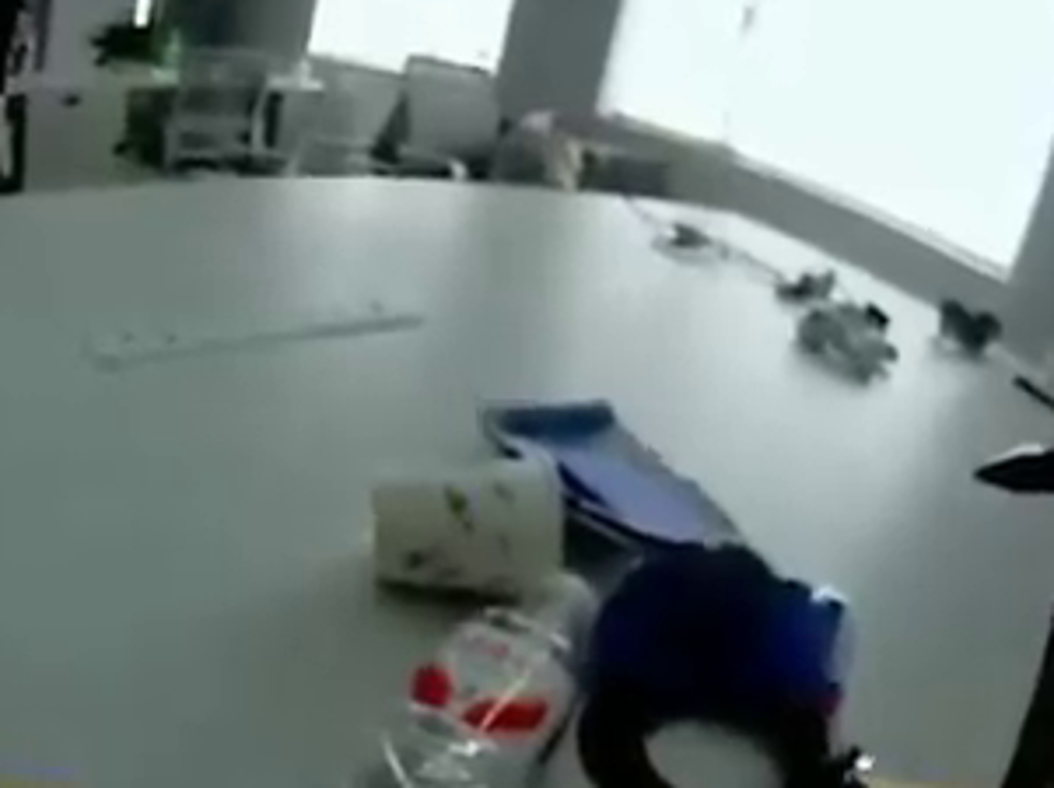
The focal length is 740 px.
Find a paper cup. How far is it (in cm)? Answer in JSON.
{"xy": [481, 527], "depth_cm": 32.2}
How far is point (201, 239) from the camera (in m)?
0.773
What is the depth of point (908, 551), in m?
0.481
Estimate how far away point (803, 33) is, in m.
2.003
